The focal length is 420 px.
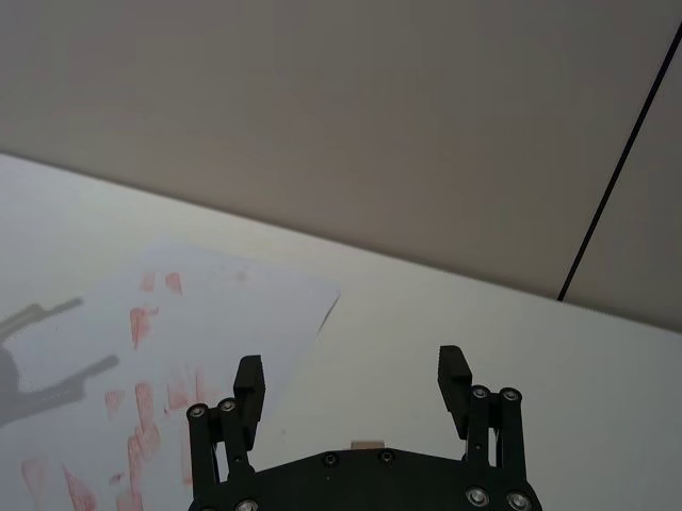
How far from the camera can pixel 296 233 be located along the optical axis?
0.457 metres

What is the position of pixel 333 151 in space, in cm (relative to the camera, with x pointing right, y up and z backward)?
(-1.0, 10.5, -42.3)

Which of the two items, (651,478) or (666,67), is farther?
(666,67)

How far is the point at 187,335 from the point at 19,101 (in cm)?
41.7

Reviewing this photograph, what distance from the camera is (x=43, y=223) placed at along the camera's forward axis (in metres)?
0.422

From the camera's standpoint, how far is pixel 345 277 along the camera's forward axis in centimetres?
40.4

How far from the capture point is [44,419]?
27.2 cm

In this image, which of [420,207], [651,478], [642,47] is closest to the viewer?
[651,478]

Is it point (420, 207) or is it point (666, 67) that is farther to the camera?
point (420, 207)

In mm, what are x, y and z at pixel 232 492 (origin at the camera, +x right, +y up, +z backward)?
(-27, -59, -103)

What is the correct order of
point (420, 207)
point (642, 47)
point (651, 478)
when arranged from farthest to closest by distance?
point (420, 207), point (642, 47), point (651, 478)

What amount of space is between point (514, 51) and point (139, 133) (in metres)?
0.406

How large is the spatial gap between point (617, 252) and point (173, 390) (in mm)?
395

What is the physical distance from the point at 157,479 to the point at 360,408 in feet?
0.448

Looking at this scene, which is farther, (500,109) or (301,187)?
(301,187)

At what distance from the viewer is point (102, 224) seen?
43.1 cm

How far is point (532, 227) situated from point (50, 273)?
1.453ft

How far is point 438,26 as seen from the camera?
34.7 cm

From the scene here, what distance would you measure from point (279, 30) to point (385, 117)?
0.127m

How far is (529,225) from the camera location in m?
0.396

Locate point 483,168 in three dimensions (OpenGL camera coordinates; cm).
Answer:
(12.9, 8.0, -38.6)

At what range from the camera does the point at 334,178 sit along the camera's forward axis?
0.436 meters

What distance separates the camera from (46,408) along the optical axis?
277mm
